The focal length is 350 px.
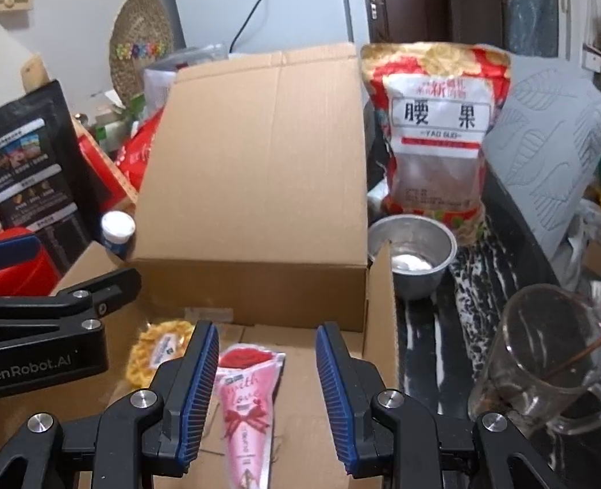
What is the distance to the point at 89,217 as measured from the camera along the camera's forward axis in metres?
0.35

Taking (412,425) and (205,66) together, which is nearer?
(412,425)

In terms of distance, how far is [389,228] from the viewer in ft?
1.27

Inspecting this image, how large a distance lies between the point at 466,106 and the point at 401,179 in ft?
0.37

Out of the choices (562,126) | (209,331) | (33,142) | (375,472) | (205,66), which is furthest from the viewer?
(562,126)

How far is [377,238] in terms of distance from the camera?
0.38 m

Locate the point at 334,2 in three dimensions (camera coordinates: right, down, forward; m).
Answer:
(0.101, -0.615, 0.749)

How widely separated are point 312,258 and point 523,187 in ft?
1.48

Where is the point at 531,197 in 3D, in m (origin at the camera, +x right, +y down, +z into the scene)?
(0.383, -0.075, 0.492)

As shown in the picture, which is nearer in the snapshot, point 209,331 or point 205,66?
point 209,331

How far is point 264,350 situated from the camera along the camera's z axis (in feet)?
1.06

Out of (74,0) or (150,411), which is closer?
(150,411)

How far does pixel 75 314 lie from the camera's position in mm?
116

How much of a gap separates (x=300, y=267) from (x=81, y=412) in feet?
0.78

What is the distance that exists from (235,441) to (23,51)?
0.63 meters

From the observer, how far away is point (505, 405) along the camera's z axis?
191 millimetres

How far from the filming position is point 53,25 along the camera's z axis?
1.503ft

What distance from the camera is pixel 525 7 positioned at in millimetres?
1284

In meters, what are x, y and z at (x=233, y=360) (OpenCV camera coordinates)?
(-0.061, 0.108, 0.313)

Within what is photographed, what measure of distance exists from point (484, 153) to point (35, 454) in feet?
1.42

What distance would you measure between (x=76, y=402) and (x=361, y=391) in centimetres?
27.7

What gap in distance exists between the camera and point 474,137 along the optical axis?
336 mm

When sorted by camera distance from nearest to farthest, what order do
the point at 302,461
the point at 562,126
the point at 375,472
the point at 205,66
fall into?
the point at 375,472
the point at 302,461
the point at 205,66
the point at 562,126
